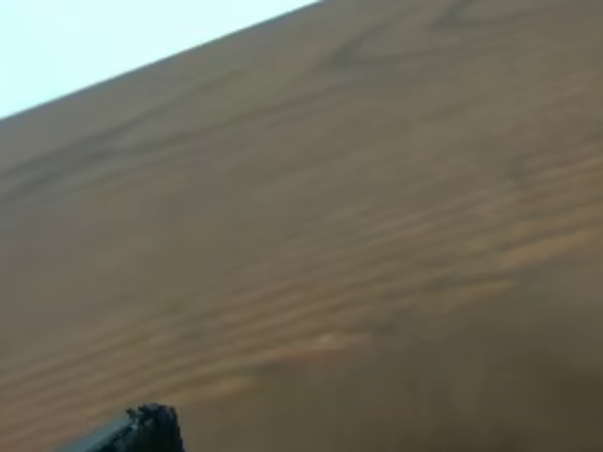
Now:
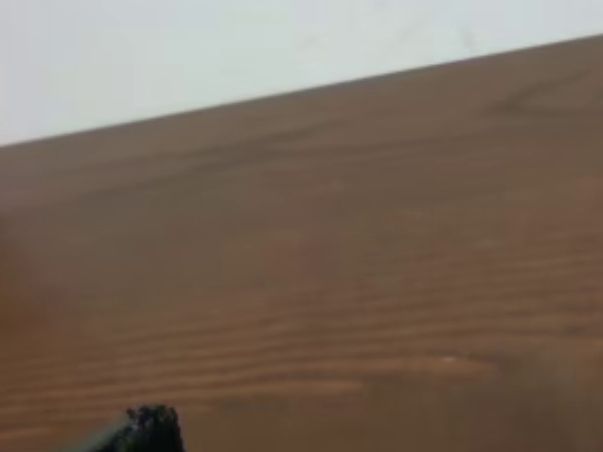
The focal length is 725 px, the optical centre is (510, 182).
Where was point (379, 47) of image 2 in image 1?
[193, 16]
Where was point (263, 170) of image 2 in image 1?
[101, 174]
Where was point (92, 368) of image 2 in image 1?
out of view
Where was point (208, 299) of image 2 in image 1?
[76, 326]
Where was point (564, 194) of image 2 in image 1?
[408, 147]
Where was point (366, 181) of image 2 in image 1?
[211, 167]
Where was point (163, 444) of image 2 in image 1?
on the gripper
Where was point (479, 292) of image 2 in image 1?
[344, 264]
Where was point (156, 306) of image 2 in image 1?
[23, 345]
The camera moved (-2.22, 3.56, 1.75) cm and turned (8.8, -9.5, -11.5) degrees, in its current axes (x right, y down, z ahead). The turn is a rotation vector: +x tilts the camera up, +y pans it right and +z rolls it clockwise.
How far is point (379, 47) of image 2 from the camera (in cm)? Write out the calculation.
In image 1: (193, 16)
Lens distortion: small
With the camera's turn undone = (193, 16) rotated by (-8.8, 9.5, 11.5) degrees = (359, 92)
Disparity in y = 92 - 47 = 45 px
Pixels from centre = 92 - 182 = -90 px
Depth = (focal length * move down - pixels from centre * move ahead) / disparity = (725 * 3.56 - (-90) * 1.75) / 45 = (2581 - (-157.5)) / 45 = 2738.5 / 45 = 60.9 cm
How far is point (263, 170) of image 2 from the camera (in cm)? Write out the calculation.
In image 1: (101, 174)
Lens distortion: small
With the camera's turn undone = (101, 174) rotated by (-8.8, 9.5, 11.5) degrees = (244, 217)
Disparity in y = 217 - 170 = 47 px
Pixels from centre = 217 - 182 = 35 px
Depth = (focal length * move down - pixels from centre * move ahead) / disparity = (725 * 3.56 - 35 * 1.75) / 47 = (2581 - 61.25) / 47 = 2519.75 / 47 = 53.6 cm
